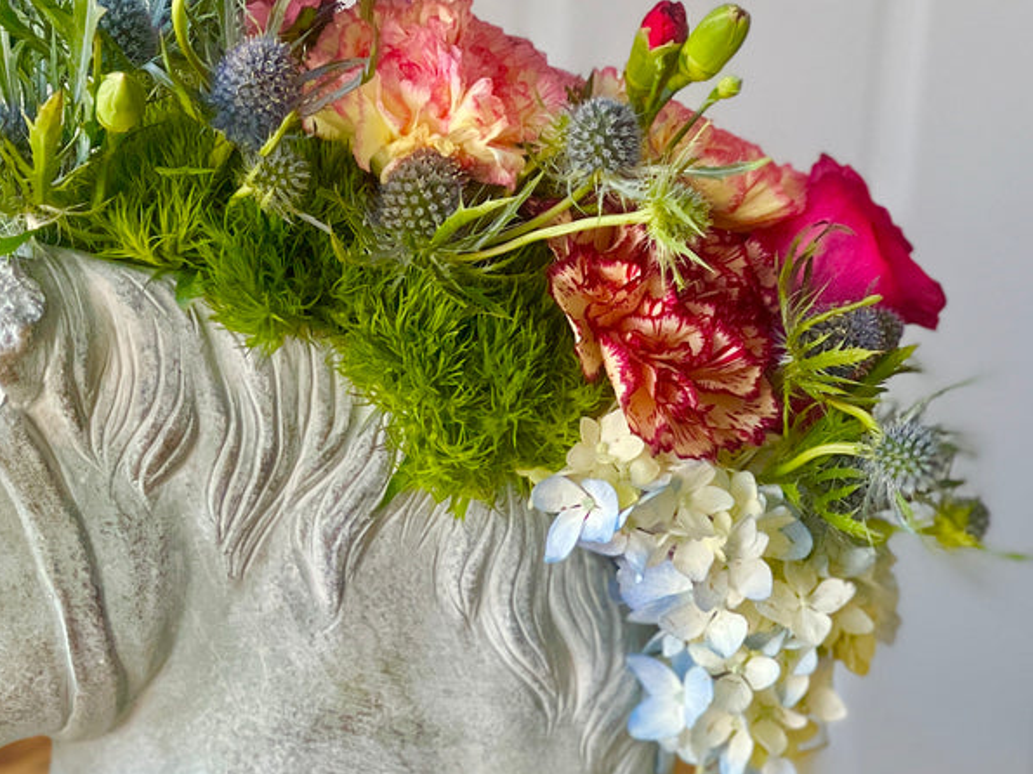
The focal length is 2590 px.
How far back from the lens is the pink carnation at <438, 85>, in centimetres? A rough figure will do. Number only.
67

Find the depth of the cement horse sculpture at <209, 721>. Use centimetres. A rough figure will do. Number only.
74

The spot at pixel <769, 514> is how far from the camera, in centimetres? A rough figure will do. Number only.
72

